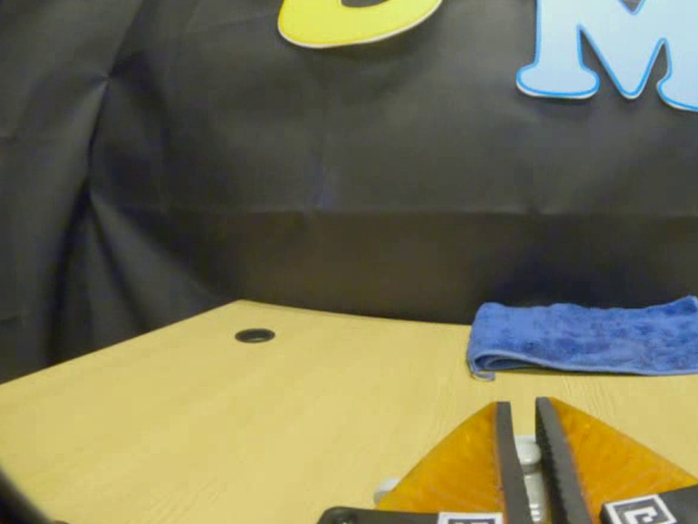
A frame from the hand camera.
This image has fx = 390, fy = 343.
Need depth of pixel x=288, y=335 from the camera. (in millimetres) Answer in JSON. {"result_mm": 527}
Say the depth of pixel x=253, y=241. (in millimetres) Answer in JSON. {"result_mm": 632}
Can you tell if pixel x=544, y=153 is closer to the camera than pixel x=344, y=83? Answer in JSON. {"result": true}
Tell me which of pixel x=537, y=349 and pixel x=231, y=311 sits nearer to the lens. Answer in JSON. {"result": "pixel x=537, y=349"}
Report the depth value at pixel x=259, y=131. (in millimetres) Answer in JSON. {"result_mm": 579}
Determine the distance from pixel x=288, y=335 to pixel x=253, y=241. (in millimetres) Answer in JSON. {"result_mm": 200}
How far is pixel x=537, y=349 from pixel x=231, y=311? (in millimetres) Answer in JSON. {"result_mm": 499}
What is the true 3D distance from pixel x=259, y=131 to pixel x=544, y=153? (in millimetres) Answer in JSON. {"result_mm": 441}
